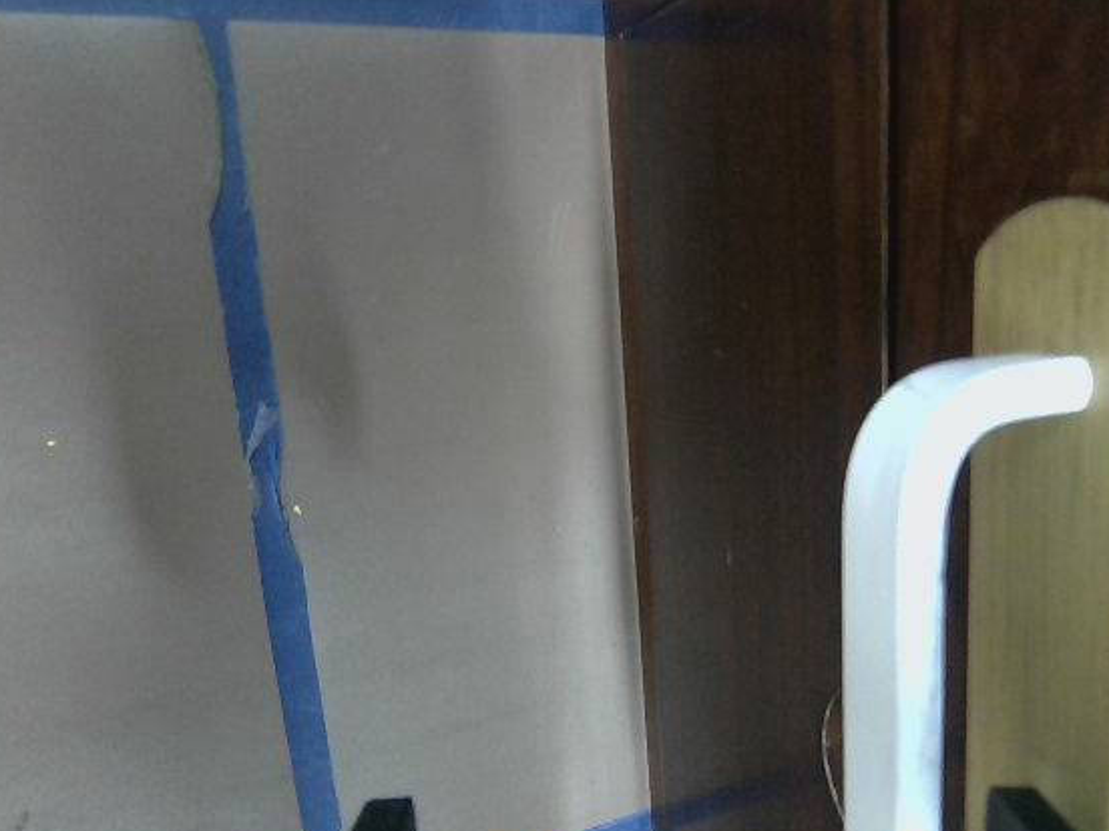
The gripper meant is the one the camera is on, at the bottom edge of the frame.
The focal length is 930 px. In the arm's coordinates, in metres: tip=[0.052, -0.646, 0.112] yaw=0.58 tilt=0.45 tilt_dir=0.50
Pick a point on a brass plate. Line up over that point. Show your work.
Brass plate: pixel (1069, 559)
Where the gripper would land: (489, 629)
Error right in the picture: about 0.036 m
Error up in the picture: about 0.049 m
Picture right, in the arm's axes = (cos(yaw), sin(yaw)) = (cos(0.58), sin(0.58)) = (0.836, 0.548)
Picture up, in the arm's axes = (-sin(yaw), cos(yaw)) = (-0.548, 0.836)
Move = error right * picture right + error up * picture up = 0.036 * (0.836, 0.548) + 0.049 * (-0.548, 0.836) = (0.003, 0.061) m
Target = tip + move = (0.052, -0.646) + (0.003, 0.061) = (0.055, -0.585) m
Length of the move = sqrt(0.003^2 + 0.061^2) = 0.061 m
Lined up already (within 0.02 m)? 0.061 >= 0.02, so no
